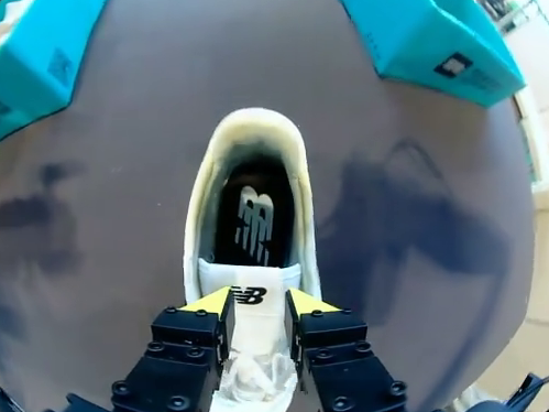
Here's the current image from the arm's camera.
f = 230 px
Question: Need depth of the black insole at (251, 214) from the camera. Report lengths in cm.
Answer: 17.3 centimeters

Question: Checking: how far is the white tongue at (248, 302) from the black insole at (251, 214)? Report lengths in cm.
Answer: 7.4 centimeters

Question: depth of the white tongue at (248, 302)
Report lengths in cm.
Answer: 11.2 centimeters

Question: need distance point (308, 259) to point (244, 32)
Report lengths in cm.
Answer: 27.4 centimeters

